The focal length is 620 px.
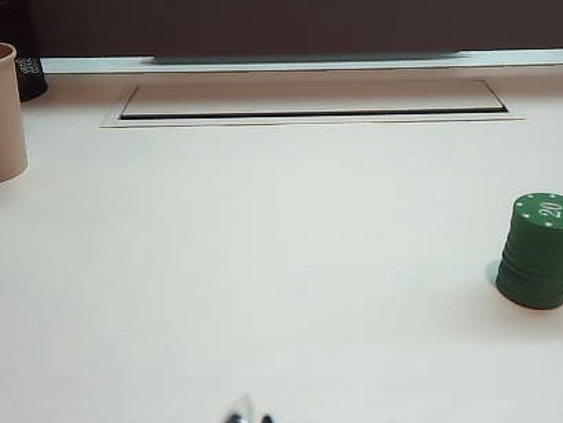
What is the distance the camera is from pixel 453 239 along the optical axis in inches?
15.94

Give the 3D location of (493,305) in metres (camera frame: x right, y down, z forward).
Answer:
(0.119, 0.052, 0.348)

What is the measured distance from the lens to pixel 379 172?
1.597ft

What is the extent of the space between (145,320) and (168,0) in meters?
0.41

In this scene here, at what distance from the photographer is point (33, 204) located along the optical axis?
1.518 ft

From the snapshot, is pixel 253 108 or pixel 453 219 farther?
pixel 253 108

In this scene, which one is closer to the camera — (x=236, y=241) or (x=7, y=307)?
(x=7, y=307)

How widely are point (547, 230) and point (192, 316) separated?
0.19 metres

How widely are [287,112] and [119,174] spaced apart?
0.18m

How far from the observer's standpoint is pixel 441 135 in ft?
1.79

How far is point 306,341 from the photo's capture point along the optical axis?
1.081ft

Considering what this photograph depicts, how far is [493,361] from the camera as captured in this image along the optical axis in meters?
0.31

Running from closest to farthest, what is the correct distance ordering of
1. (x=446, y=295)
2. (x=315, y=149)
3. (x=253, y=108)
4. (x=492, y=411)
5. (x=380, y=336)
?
(x=492, y=411), (x=380, y=336), (x=446, y=295), (x=315, y=149), (x=253, y=108)

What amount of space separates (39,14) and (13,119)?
0.23m

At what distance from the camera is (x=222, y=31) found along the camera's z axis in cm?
66.9

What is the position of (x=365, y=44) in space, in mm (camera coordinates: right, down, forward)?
(92, -183, 677)

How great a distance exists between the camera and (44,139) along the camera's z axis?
0.56 meters

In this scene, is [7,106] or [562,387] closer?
[562,387]

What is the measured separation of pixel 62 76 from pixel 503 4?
19.18 inches

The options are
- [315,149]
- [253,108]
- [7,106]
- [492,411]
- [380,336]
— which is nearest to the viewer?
[492,411]

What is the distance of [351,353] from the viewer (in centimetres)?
32.0

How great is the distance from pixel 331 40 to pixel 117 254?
37.9 centimetres

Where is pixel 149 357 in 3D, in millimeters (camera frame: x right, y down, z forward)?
(-67, 74, 324)
